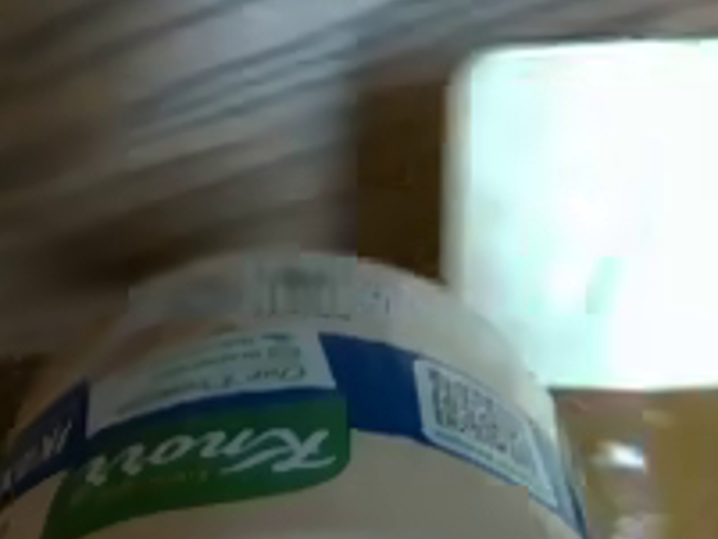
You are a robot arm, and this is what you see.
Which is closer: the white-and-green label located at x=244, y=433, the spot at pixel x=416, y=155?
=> It looks like the white-and-green label located at x=244, y=433 is nearer.
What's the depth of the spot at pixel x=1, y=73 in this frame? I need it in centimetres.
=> I'd estimate 18.2 centimetres.
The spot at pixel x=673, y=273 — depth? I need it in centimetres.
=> Roughly 15.6 centimetres.
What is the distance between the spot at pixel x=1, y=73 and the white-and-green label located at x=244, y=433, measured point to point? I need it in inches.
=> That's roughly 4.2 inches.
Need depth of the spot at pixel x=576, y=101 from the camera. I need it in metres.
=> The spot at pixel x=576, y=101 sits about 0.149 metres away.
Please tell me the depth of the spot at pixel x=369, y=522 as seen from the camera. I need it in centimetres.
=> Approximately 8.8 centimetres.
